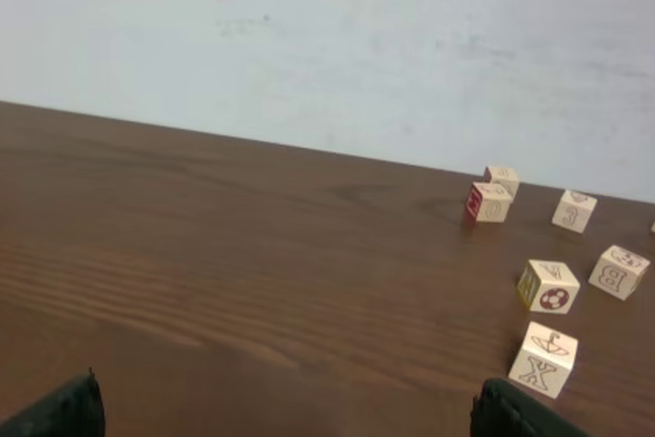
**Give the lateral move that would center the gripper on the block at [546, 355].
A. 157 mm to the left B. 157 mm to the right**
B

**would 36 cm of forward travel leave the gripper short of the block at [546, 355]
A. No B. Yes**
A

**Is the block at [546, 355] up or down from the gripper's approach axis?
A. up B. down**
B

